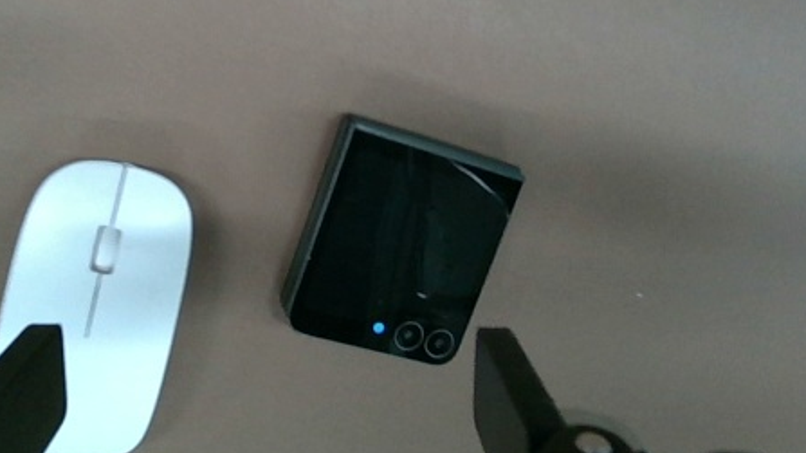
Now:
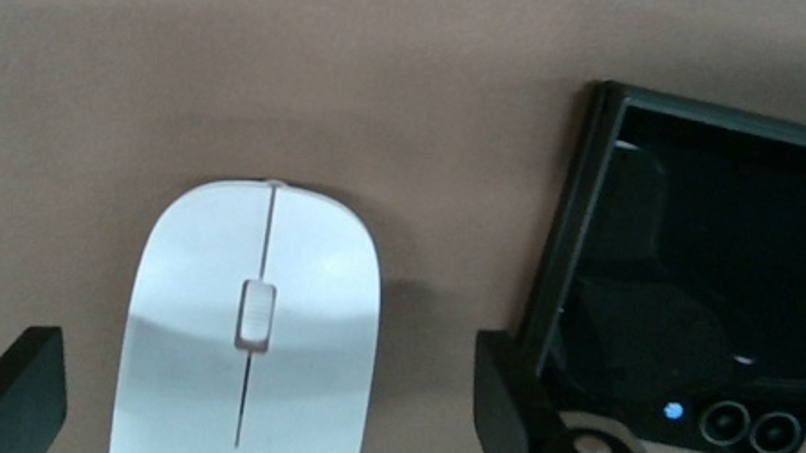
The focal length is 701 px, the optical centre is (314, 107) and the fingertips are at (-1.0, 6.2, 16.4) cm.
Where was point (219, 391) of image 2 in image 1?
[76, 299]
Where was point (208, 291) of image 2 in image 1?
[73, 233]
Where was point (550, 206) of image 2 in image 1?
[312, 192]
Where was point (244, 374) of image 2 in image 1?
[95, 288]
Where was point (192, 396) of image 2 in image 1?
[56, 301]
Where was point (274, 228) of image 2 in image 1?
[123, 194]
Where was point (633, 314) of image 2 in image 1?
[356, 264]
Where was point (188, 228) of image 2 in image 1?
[63, 191]
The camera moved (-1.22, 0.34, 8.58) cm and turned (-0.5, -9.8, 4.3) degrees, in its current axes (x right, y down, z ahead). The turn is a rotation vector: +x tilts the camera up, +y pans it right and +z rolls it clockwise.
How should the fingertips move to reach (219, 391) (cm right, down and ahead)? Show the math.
In image 1: (76, 299)
Lens distortion: small
Corrected for the turn = (76, 299) rotated by (0.5, 9.8, -4.3) degrees = (218, 297)
Parallax in y = 297 - 391 = -94 px
Pixels from centre = 297 - 107 = 190 px
Depth = (focal length * move down - pixels from centre * move ahead) / parallax = (701 * 0.34 - 190 * 8.58) / (-94) = (238.34 - 1630.2) / (-94) = -1391.86 / (-94) = 14.8 cm
Right of the camera = (x - centre x) * depth / focal length = (219 - 314) * 14.8 / 701 = -2.0 cm
Down from the camera = (y - centre y) * depth / focal length = (391 - 107) * 14.8 / 701 = 6.0 cm
From the fingertips = (right, down, depth) - fingertips = (-2.0, 6.0, 14.8) - (-1.0, 6.2, 16.4) = (-1.0, -0.2, -1.6) cm
Would closing now pinch that exact spot? yes
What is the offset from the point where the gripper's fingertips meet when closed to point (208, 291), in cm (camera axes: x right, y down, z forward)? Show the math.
In image 1: (73, 233)
Lens distortion: small
Corrected for the turn = (73, 233) rotated by (0.5, 9.8, -4.3) degrees = (210, 234)
Parallax in y = 234 - 291 = -57 px
Pixels from centre = 234 - 107 = 127 px
Depth = (focal length * move down - pixels from centre * move ahead) / parallax = (701 * 0.34 - 127 * 8.58) / (-57) = (238.34 - 1089.66) / (-57) = -851.32 / (-57) = 14.9 cm
Right of the camera = (x - centre x) * depth / focal length = (208 - 314) * 14.9 / 701 = -2.3 cm
Down from the camera = (y - centre y) * depth / focal length = (291 - 107) * 14.9 / 701 = 3.9 cm
From the fingertips = (right, down, depth) - fingertips = (-2.3, 3.9, 14.9) - (-1.0, 6.2, 16.4) = (-1.3, -2.3, -1.5) cm
Would closing now pinch that exact spot? no
